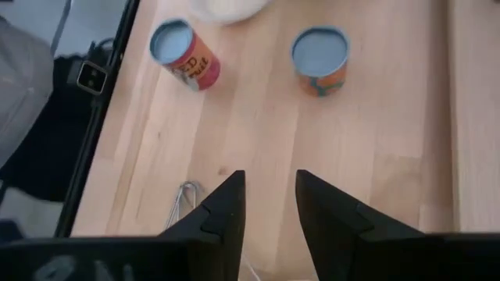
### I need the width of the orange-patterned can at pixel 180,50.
5.6 cm.

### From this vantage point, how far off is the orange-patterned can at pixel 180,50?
31.1 cm.

